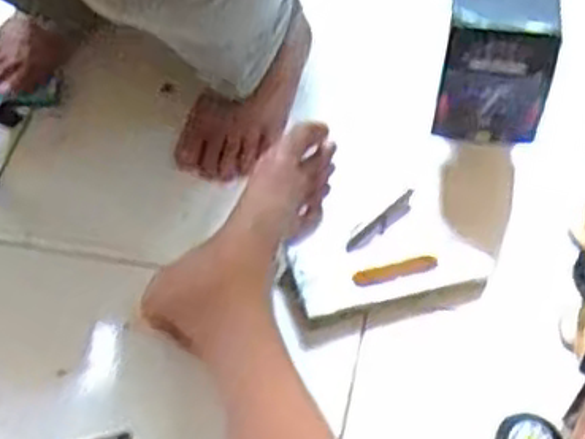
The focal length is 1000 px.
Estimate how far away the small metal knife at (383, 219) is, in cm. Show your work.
Edge pixels: (345, 248), (412, 195)
Actual span parallel to the image plane ≈ 8.3 cm
Span in the image = √((412 - 345)² + (248 - 195)²) = 85 px
Depth = focal length · actual span / span in the image = 1000 · 8.3 / 85 = 97.6 cm
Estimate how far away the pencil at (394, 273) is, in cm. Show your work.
Edge pixels: (353, 281), (437, 260)
Actual span parallel to the image plane ≈ 8.2 cm
Span in the image = √((437 - 353)² + (281 - 260)²) = 87 px
Depth = focal length · actual span / span in the image = 1000 · 8.2 / 87 = 94.3 cm
